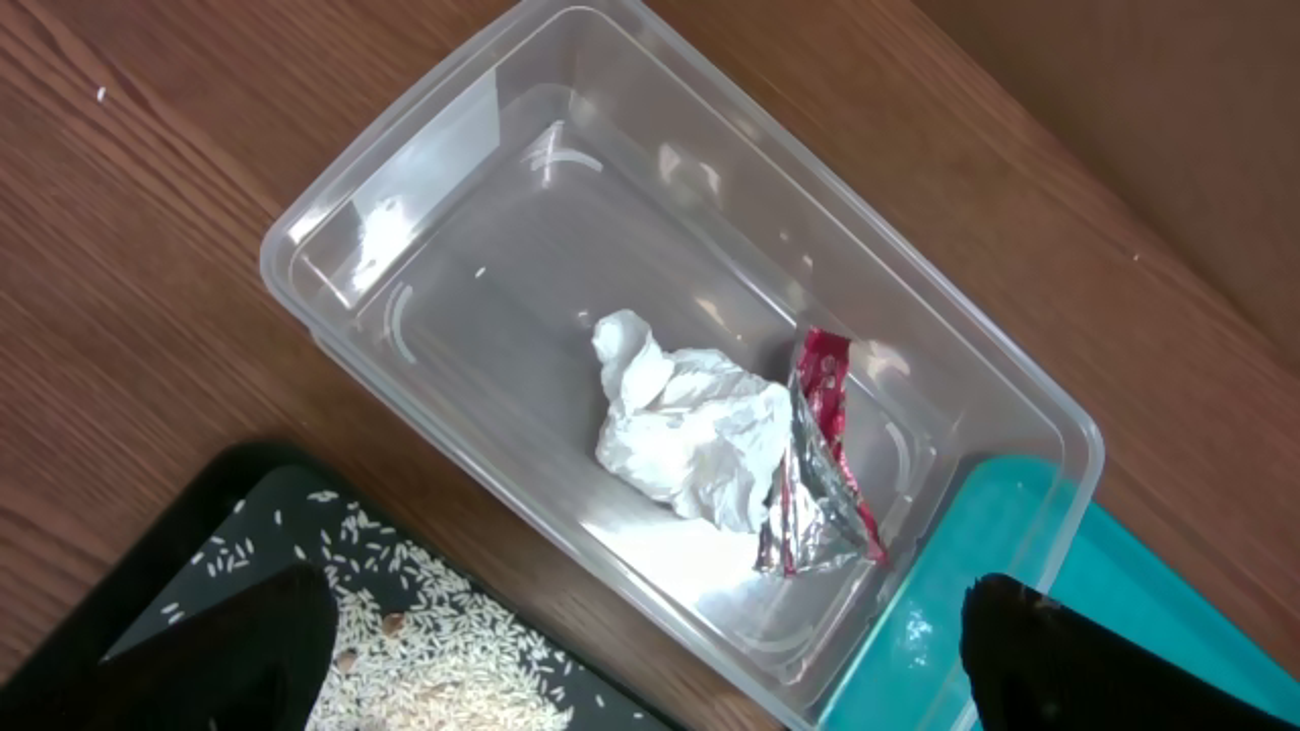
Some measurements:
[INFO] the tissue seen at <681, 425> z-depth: 31.2 cm.
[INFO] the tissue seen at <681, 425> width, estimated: 9.1 cm.
